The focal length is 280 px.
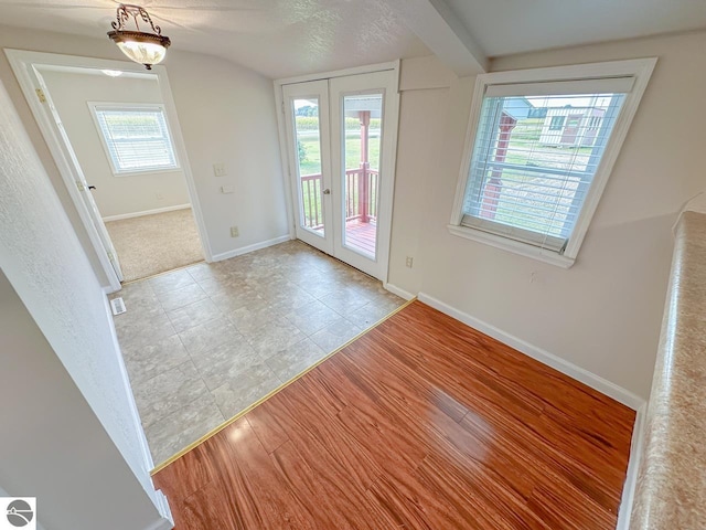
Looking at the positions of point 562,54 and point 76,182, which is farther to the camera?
point 76,182

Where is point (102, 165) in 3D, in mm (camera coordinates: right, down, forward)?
(-4055, -1613, 4488)

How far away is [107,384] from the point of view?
1.12 metres

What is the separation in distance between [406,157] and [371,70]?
77cm

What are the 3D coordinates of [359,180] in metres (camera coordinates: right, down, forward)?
(0.09, -1.20, 3.95)

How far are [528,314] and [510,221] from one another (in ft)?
2.17

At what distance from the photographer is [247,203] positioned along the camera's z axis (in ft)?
11.3

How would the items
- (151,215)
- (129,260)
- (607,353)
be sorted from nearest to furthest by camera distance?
(607,353) → (129,260) → (151,215)

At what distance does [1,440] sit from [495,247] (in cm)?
232

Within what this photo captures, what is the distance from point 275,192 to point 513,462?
138 inches

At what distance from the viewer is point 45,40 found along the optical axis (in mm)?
2047

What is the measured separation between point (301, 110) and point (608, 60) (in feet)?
8.63

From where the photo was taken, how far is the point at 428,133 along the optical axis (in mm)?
2078

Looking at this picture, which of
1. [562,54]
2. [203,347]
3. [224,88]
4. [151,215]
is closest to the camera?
[562,54]

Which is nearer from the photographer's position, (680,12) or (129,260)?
(680,12)

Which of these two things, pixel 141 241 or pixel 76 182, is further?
pixel 141 241

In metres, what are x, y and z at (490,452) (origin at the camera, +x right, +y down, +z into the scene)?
(0.70, 0.96, 1.43)

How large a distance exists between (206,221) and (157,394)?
1988 mm

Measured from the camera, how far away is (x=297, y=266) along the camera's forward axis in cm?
328

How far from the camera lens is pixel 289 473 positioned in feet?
4.37

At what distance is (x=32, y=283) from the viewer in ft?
2.27

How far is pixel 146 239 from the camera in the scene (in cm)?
402

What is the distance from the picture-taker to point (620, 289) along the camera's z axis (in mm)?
1539
